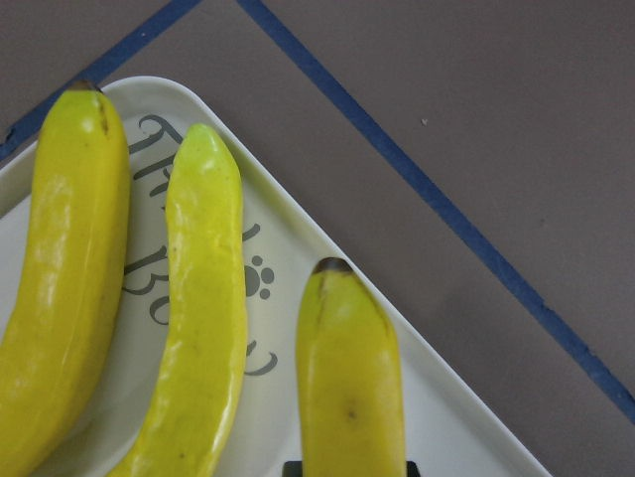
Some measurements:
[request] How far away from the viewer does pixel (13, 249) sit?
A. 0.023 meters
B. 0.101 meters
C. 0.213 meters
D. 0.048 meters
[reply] C
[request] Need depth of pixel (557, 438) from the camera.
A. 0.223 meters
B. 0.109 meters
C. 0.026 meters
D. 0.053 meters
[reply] A
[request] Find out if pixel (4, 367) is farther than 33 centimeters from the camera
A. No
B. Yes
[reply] A
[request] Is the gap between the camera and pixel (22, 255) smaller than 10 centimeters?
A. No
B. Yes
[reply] A
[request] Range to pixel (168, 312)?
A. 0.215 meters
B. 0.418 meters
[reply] A
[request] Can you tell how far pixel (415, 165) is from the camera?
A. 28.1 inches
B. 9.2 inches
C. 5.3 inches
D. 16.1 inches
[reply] B
